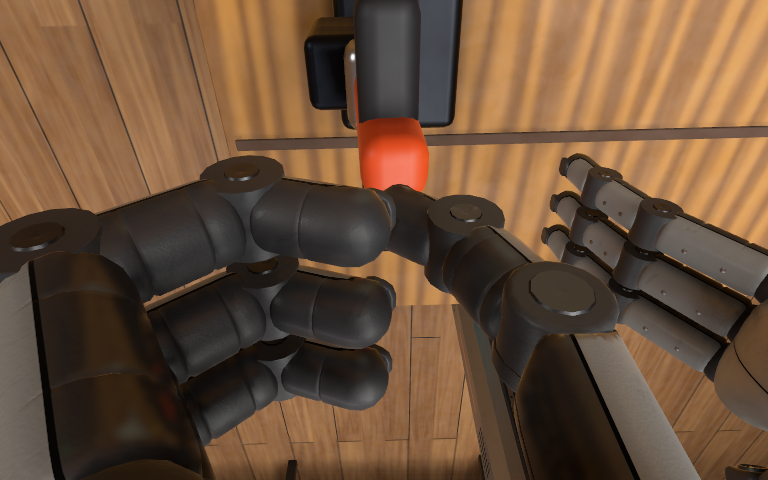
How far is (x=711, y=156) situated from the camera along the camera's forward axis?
0.478 metres

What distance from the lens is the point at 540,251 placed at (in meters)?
0.548

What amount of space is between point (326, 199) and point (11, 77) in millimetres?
1588

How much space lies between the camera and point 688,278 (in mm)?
198

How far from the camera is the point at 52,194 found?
4.784 feet

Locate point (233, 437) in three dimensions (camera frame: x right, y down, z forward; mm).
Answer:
(-747, 980, 2287)

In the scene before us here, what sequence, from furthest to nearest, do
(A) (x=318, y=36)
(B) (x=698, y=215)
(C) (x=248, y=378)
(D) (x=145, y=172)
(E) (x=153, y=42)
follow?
1. (D) (x=145, y=172)
2. (E) (x=153, y=42)
3. (B) (x=698, y=215)
4. (A) (x=318, y=36)
5. (C) (x=248, y=378)

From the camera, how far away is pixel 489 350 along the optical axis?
108.1cm

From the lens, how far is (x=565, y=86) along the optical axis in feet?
1.419

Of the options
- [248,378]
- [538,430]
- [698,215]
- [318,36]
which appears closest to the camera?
[538,430]

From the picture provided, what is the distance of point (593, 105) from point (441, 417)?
2.031 metres

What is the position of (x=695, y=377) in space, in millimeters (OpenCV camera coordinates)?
(1400, 618, 2072)

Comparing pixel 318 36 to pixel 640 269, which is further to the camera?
pixel 318 36

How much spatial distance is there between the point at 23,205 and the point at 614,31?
1735 millimetres

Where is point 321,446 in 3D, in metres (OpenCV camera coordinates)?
(-0.319, 1.053, 2.351)

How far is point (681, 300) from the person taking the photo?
198mm

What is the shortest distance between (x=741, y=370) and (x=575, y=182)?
109 mm

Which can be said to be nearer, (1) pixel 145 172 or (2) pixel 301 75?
(2) pixel 301 75

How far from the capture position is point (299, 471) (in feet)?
8.180

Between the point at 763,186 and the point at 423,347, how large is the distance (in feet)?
5.005

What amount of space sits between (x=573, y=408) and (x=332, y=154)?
42.2 centimetres

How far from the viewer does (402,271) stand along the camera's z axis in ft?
1.846

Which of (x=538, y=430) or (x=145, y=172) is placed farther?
(x=145, y=172)
